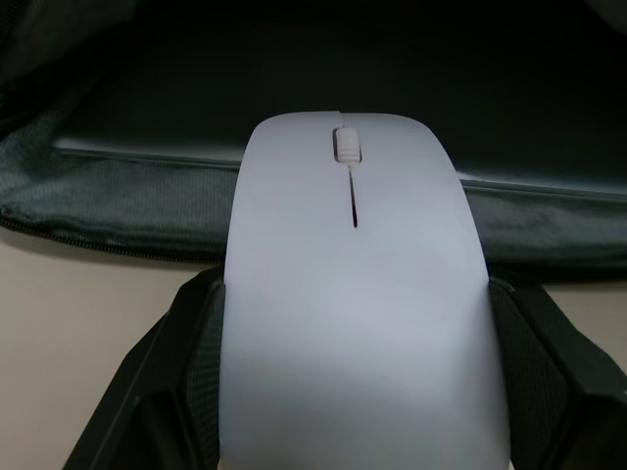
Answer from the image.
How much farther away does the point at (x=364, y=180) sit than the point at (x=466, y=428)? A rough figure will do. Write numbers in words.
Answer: Two centimetres.
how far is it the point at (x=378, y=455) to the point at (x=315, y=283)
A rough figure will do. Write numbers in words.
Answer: Three centimetres.
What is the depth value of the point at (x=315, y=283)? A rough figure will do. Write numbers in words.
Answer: Seven centimetres.
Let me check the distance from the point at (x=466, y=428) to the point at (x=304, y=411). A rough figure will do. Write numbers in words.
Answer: Three centimetres.
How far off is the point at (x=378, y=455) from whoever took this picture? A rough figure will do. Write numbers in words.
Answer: Seven centimetres.
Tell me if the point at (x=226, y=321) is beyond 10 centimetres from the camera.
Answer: No.
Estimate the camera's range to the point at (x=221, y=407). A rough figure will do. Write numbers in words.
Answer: Seven centimetres.
